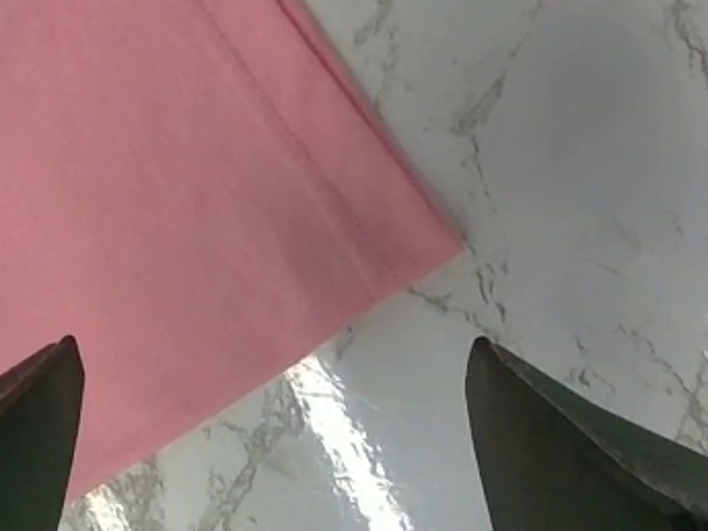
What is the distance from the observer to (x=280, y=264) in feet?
0.67

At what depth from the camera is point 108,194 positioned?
21.9 centimetres

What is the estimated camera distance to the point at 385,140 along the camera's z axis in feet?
0.64

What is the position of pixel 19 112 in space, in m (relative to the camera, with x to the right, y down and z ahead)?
(-0.098, -0.045, 0.226)

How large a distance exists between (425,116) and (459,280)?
0.04 m

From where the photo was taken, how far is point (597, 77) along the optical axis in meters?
0.18

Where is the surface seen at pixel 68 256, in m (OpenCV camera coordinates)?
(-0.082, -0.003, 0.224)

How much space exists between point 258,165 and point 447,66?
53mm

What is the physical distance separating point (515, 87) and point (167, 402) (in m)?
0.12

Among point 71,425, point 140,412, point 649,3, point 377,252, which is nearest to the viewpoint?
point 71,425

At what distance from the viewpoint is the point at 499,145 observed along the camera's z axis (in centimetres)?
18.7

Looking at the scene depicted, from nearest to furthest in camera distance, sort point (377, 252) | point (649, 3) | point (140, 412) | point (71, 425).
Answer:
point (71, 425) → point (649, 3) → point (377, 252) → point (140, 412)

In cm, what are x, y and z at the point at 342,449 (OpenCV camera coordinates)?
(-0.3, 4.6, 20.4)

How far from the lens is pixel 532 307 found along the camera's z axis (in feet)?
0.62

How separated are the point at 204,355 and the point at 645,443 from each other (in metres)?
0.14

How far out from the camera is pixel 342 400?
7.98 inches

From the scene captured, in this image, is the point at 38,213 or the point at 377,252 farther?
the point at 38,213

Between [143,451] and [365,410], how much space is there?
0.218 ft

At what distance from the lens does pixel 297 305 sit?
204mm

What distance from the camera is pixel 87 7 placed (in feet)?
0.71

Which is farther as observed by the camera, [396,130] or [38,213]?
[38,213]

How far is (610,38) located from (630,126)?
0.78 inches

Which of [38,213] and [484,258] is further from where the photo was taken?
[38,213]
